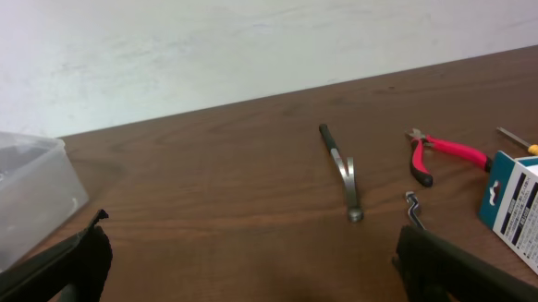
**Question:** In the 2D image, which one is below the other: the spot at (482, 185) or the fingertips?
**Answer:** the fingertips

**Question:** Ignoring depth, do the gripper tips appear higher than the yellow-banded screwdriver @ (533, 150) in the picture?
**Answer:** no

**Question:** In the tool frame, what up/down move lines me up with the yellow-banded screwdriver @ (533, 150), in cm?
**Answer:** down: 6.8 cm

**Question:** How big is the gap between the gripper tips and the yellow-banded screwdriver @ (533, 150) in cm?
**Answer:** 37.3 cm

